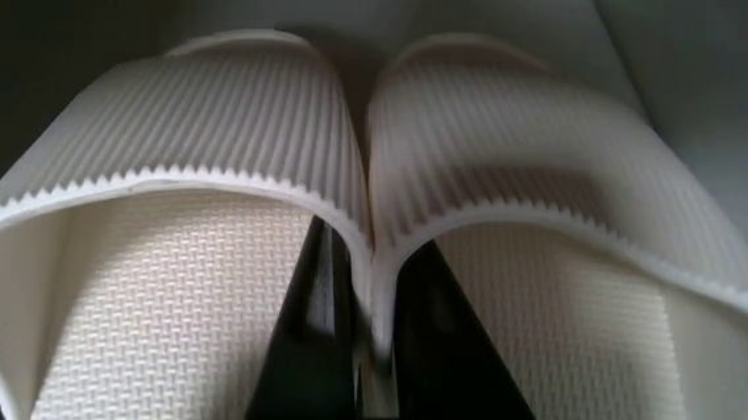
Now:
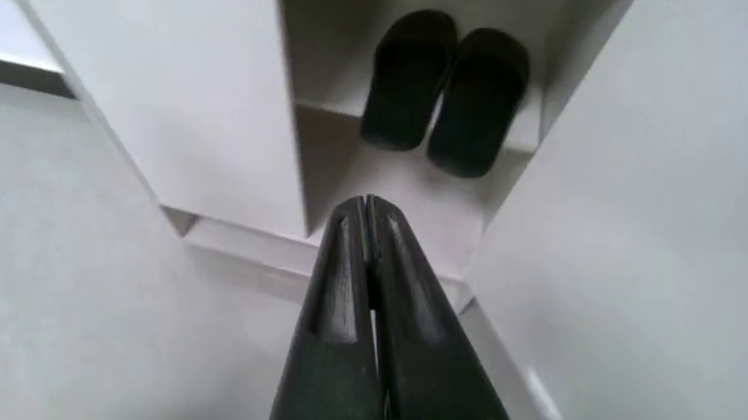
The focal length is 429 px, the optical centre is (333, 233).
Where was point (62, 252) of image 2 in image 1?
out of view
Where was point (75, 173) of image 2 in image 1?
out of view
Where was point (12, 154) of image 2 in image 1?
out of view
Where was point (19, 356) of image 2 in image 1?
out of view
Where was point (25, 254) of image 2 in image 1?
out of view
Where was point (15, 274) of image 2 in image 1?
out of view
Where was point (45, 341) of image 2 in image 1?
out of view
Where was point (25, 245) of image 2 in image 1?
out of view
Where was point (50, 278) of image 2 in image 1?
out of view
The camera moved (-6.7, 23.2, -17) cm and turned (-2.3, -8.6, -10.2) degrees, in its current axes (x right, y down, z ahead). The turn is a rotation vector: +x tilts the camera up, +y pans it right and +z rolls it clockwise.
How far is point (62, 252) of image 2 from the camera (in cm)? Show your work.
In image 1: out of view, so can't triangulate
Depth by eye: about 88.2 cm
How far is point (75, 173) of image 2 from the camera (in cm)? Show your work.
In image 1: out of view, so can't triangulate
Depth by eye: about 96.9 cm
